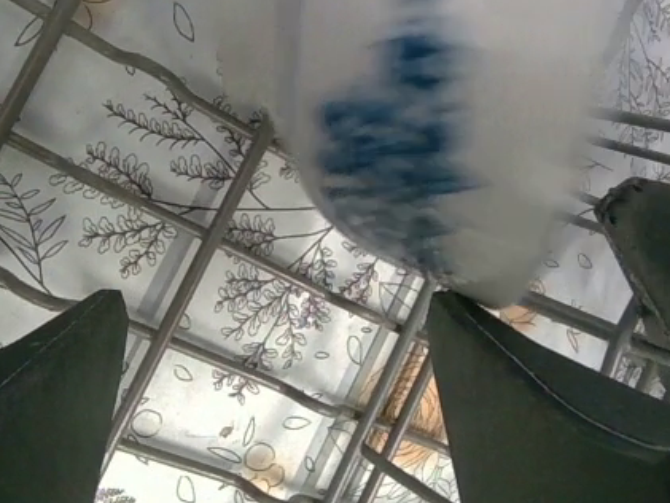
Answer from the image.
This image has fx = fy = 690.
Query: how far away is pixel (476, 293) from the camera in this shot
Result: 13.0 cm, roughly.
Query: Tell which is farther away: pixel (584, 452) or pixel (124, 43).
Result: Pixel (124, 43) is more distant.
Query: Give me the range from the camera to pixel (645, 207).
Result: Roughly 15.8 cm.
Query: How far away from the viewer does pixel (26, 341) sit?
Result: I'd estimate 10.7 cm.
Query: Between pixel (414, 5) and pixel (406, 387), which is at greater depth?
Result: I'd go with pixel (406, 387).
